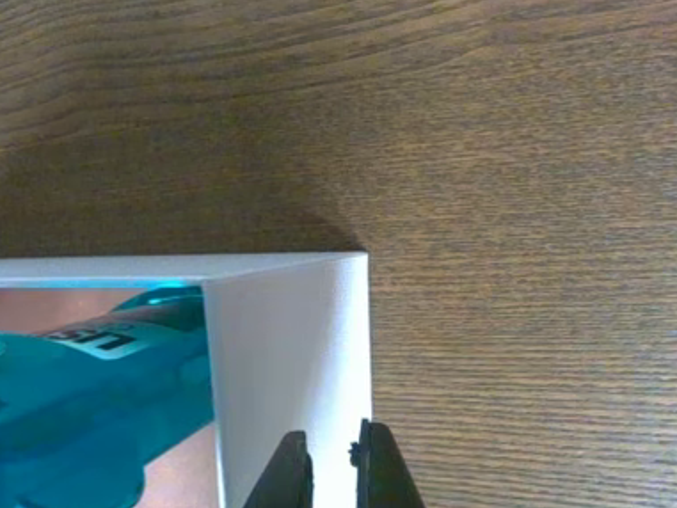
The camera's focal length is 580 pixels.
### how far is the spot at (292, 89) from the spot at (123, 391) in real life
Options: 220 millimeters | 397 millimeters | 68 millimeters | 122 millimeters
122 millimeters

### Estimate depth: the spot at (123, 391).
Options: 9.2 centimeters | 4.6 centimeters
9.2 centimeters

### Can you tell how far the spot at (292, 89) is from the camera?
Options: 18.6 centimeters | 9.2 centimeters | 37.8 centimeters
18.6 centimeters

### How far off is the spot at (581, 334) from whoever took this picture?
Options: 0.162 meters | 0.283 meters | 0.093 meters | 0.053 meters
0.162 meters

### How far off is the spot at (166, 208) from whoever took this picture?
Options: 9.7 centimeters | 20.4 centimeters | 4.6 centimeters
20.4 centimeters

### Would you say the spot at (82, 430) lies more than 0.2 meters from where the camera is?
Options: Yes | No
No

